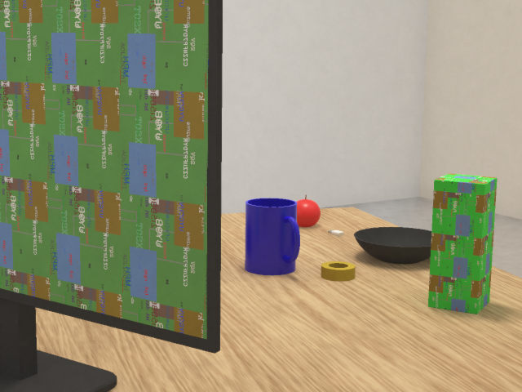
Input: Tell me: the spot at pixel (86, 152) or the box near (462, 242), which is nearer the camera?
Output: the spot at pixel (86, 152)
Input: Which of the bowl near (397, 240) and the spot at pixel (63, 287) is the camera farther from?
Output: the bowl near (397, 240)
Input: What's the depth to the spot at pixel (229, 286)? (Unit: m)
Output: ~1.38 metres
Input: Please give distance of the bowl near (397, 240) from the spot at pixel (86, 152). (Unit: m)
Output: ~0.90 metres
